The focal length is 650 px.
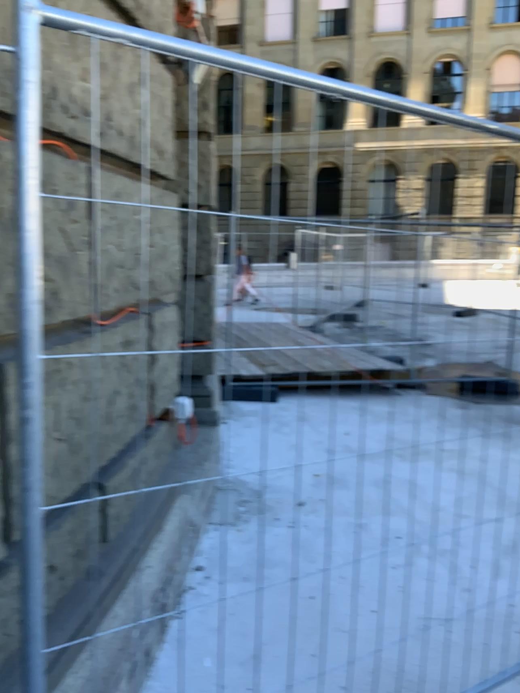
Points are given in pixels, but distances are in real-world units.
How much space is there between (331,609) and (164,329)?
152 cm

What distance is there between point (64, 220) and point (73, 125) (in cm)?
27

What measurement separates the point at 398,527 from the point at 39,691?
2.95 m

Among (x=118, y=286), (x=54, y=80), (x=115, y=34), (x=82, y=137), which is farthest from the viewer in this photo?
(x=118, y=286)

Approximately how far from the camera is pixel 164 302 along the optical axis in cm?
291

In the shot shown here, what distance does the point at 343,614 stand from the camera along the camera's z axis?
3014 mm

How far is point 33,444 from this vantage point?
3.90 feet

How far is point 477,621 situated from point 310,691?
0.94 meters

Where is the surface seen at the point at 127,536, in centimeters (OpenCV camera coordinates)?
(-51, 73, 251)

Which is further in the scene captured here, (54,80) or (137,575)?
(137,575)

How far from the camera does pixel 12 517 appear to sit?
158 centimetres

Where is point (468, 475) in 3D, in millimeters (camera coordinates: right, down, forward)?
(1509, 934, 4737)

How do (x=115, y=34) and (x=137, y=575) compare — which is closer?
(x=115, y=34)

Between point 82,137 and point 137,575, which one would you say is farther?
point 137,575

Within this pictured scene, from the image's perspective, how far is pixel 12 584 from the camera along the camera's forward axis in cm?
159

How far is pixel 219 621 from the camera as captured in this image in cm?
288

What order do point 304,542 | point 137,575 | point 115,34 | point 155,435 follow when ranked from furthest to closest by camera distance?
point 304,542
point 155,435
point 137,575
point 115,34

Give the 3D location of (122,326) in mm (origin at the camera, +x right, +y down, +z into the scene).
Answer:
(-498, -72, 2363)

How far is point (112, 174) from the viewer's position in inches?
88.8

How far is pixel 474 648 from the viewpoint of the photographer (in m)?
2.79

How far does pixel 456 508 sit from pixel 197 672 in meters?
2.25

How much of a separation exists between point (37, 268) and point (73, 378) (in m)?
0.77

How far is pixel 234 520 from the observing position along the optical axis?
3.92 meters
